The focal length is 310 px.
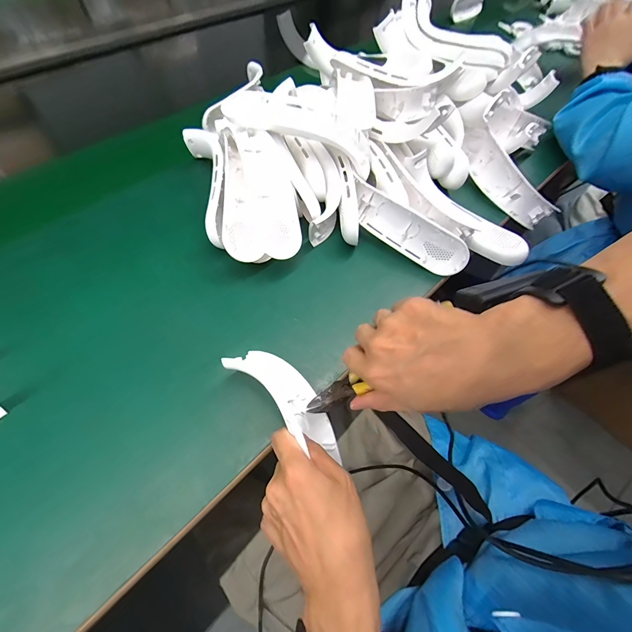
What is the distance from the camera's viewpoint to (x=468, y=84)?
458mm

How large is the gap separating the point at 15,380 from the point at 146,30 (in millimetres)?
2079

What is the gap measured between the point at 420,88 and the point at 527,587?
59.1 centimetres

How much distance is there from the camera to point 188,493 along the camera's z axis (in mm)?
268

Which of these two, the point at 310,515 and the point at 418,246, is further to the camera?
the point at 418,246

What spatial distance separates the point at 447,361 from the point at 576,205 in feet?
2.24

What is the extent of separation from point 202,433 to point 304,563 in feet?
0.46

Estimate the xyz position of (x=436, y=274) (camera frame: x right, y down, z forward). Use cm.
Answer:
(15.3, -5.2, 40.1)

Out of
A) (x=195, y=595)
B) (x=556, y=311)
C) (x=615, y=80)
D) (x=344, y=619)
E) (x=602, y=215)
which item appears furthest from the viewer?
(x=195, y=595)

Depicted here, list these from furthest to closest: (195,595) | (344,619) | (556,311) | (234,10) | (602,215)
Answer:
(234,10) > (195,595) > (602,215) > (344,619) > (556,311)

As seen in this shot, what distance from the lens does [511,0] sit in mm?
987

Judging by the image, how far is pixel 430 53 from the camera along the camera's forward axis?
19.98 inches

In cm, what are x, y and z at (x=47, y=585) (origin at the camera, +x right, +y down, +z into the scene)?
(-20.0, 20.1, 23.4)

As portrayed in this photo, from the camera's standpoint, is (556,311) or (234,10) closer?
(556,311)

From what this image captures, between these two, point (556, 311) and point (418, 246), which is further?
point (418, 246)

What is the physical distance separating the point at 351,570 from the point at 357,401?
0.11m

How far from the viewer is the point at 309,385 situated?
30.5 cm

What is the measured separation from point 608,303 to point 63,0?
6.557 ft

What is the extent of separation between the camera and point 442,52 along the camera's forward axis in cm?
49.9

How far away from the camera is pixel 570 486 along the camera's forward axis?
97.6 cm

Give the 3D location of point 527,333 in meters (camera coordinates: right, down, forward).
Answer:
(0.120, 0.010, 0.179)

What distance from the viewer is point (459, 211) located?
44.4cm

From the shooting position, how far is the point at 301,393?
301mm
